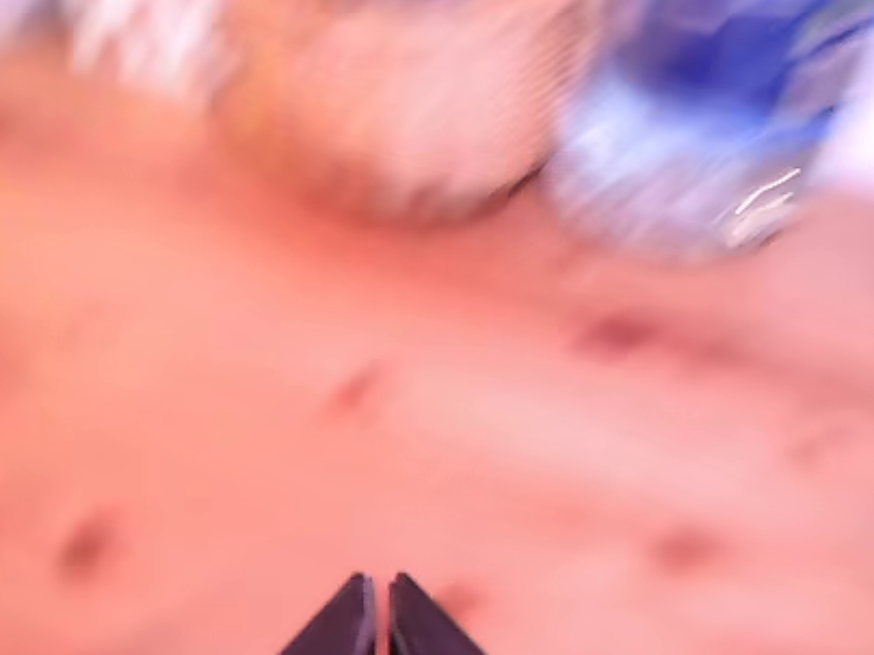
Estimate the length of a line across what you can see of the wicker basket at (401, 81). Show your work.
Actual span ≈ 19.2 cm
Opposite edges: (232, 42), (563, 95)
Apparent span = √((563 − 232)² + (95 − 42)²) = 335 px
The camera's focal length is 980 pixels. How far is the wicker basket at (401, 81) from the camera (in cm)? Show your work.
Depth = focal length × actual span ÷ apparent span = 980 × 19.2 ÷ 335 = 56.2 cm
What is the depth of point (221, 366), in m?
0.494
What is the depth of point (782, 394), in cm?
50.2
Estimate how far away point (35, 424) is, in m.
0.458
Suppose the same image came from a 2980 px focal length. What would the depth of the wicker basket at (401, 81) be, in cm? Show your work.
Depth = focal length × actual span ÷ apparent span = 2980 × 19.2 ÷ 335 = 170.8 cm
